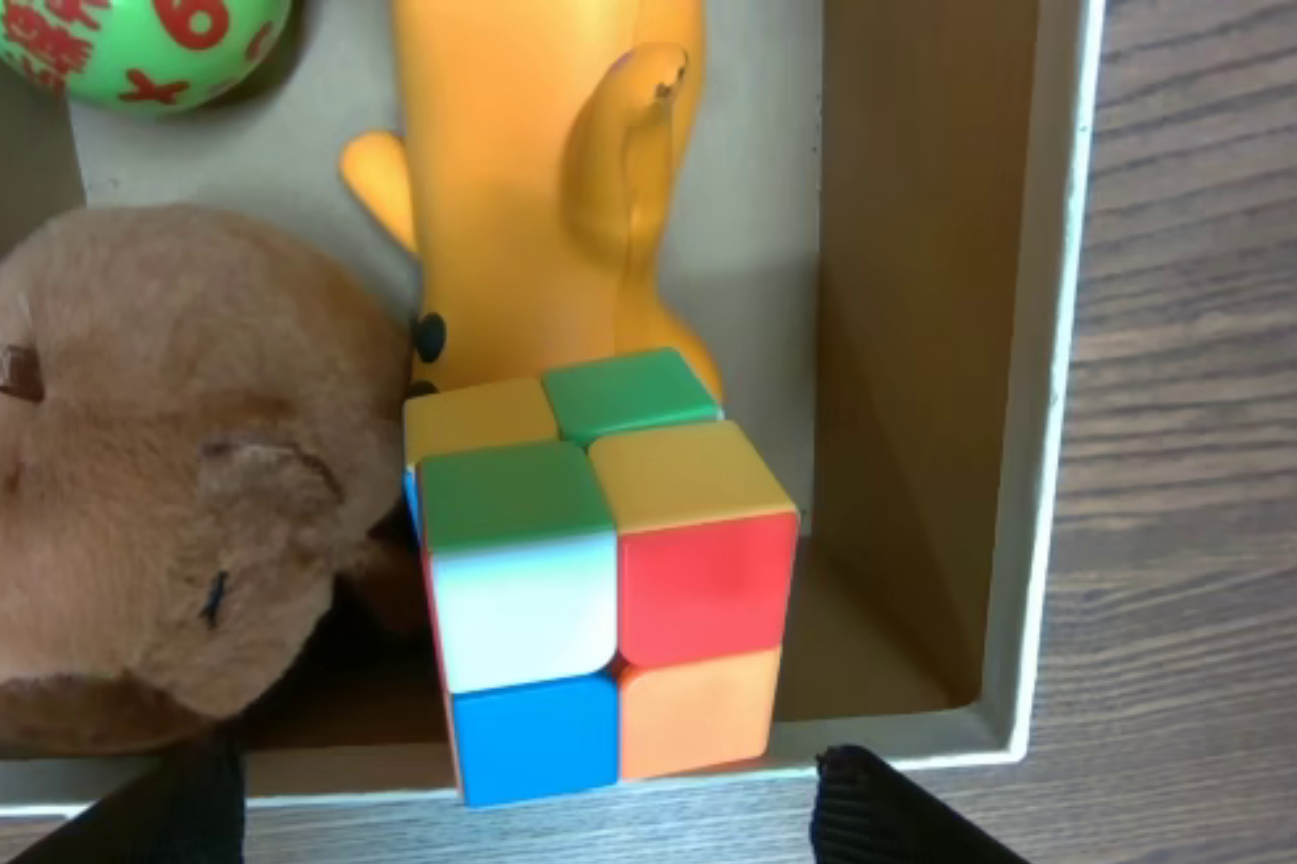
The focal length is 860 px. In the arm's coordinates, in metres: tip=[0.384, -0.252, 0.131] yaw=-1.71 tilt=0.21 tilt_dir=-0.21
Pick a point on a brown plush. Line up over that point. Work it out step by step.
Brown plush: pixel (150, 497)
Going straight down, the gripper lands at: (527, 680)
Offset right in the picture ≈ -0.056 m
Offset up in the picture ≈ 0.022 m
Picture right, in the arm's axes = (cos(yaw), sin(yaw)) = (cos(-1.71), sin(-1.71)) = (-0.139, -0.990)
Picture up, in the arm's axes = (-sin(yaw), cos(yaw)) = (0.990, -0.139)
Move = offset right * picture right + offset up * picture up = -0.056 * (-0.139, -0.990) + 0.022 * (0.990, -0.139) = (0.030, 0.052) m
Target = tip + move = (0.384, -0.252) + (0.030, 0.052) = (0.414, -0.200) m
Length of the move = sqrt(0.030^2 + 0.052^2) = 0.060 m
Lined up before moving (within 0.02 m)? 0.060 >= 0.02, so no
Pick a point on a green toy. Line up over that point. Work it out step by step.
Green toy: pixel (145, 56)
Going straight down, the gripper lands at: (527, 680)
Offset right in the picture ≈ -0.069 m
Offset up in the picture ≈ 0.092 m
Picture right, in the arm's axes = (cos(yaw), sin(yaw)) = (cos(-1.71), sin(-1.71)) = (-0.139, -0.990)
Picture up, in the arm's axes = (-sin(yaw), cos(yaw)) = (0.990, -0.139)
Move = offset right * picture right + offset up * picture up = -0.069 * (-0.139, -0.990) + 0.092 * (0.990, -0.139) = (0.101, 0.056) m
Target = tip + move = (0.384, -0.252) + (0.101, 0.056) = (0.485, -0.196) m
Length of the move = sqrt(0.101^2 + 0.056^2) = 0.115 m
Lined up before moving (within 0.02 m)? 0.115 >= 0.02, so no
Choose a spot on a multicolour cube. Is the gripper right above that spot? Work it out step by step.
Multicolour cube: pixel (599, 502)
Going straight down, the gripper lands at: (527, 680)
Offset right in the picture ≈ 0.010 m
Offset up in the picture ≈ 0.025 m
Picture right, in the arm's axes = (cos(yaw), sin(yaw)) = (cos(-1.71), sin(-1.71)) = (-0.139, -0.990)
Picture up, in the arm's axes = (-sin(yaw), cos(yaw)) = (0.990, -0.139)
Move = offset right * picture right + offset up * picture up = 0.010 * (-0.139, -0.990) + 0.025 * (0.990, -0.139) = (0.023, -0.013) m
Target = tip + move = (0.384, -0.252) + (0.023, -0.013) = (0.407, -0.265) m
Length of the move = sqrt(0.023^2 + (-0.013)^2) = 0.026 m
Lined up (within 0.02 m)? 0.026 >= 0.02, so no
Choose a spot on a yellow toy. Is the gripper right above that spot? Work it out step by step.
Yellow toy: pixel (547, 82)
Going straight down, the gripper lands at: (527, 680)
Offset right in the picture ≈ 0.003 m
Offset up in the picture ≈ 0.085 m
Picture right, in the arm's axes = (cos(yaw), sin(yaw)) = (cos(-1.71), sin(-1.71)) = (-0.139, -0.990)
Picture up, in the arm's axes = (-sin(yaw), cos(yaw)) = (0.990, -0.139)
Move = offset right * picture right + offset up * picture up = 0.003 * (-0.139, -0.990) + 0.085 * (0.990, -0.139) = (0.084, -0.015) m
Target = tip + move = (0.384, -0.252) + (0.084, -0.015) = (0.468, -0.267) m
Length of the move = sqrt(0.084^2 + (-0.015)^2) = 0.085 m
Lined up (within 0.02 m)? 0.085 >= 0.02, so no
